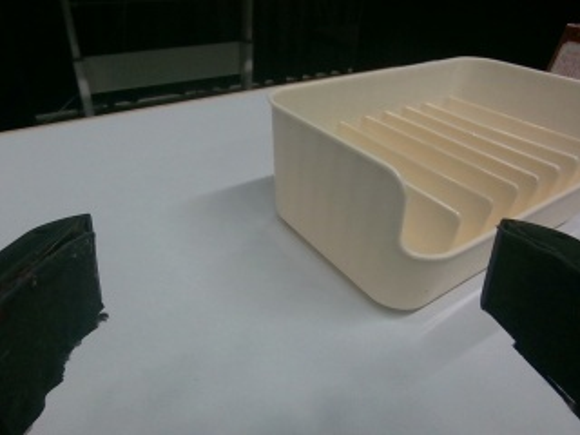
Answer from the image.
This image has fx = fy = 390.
Where in the image can you see the tray? Answer 'skip' if you can't see it.
Answer: (359, 202)
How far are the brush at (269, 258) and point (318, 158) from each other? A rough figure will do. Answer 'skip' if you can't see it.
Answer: skip
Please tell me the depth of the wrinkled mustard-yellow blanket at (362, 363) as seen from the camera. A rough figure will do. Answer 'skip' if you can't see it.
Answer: skip
